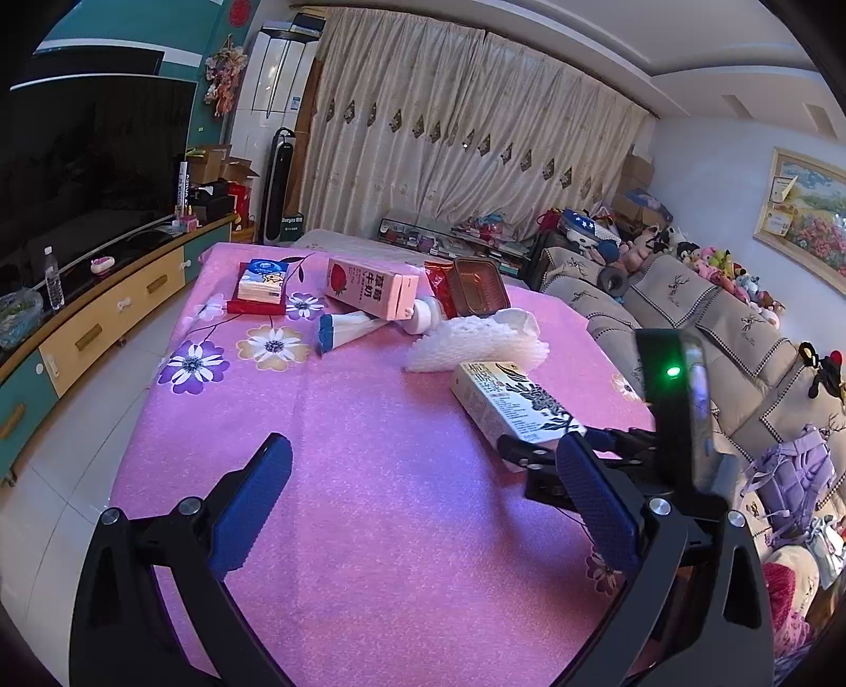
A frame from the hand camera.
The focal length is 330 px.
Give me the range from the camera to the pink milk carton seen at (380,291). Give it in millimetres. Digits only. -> 339
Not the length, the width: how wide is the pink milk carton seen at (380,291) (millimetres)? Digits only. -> 51
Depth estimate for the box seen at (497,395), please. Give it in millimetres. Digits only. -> 278
